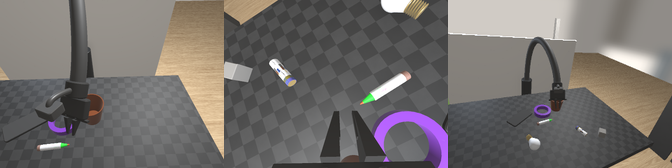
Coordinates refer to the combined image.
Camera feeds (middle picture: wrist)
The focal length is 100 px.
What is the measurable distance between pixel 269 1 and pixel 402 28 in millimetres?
1953

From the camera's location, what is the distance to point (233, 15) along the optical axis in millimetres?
1517

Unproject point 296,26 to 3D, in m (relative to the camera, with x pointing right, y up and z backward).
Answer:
(-0.097, 0.143, -0.247)

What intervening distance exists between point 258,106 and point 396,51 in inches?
12.64

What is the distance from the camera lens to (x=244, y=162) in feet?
0.71

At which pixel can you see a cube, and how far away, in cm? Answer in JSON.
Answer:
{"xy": [237, 71], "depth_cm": 21.9}

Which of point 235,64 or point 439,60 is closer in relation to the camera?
point 439,60

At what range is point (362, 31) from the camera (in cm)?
21.5

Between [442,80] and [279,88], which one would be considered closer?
[442,80]

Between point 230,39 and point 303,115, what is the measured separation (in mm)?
305

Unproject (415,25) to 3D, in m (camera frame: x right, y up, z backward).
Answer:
(0.157, 0.116, -0.198)

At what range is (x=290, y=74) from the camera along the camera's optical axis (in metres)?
0.21

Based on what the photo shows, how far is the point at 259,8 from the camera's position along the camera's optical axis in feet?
4.75

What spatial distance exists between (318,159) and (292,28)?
0.30m

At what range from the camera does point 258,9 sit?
4.747ft

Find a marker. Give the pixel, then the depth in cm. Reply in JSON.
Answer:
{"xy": [387, 87], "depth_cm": 17.2}

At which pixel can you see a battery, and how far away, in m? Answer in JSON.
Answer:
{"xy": [282, 72], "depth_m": 0.210}

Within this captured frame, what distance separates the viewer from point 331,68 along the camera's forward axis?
214mm

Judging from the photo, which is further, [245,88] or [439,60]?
[245,88]

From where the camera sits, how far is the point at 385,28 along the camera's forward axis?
207 millimetres
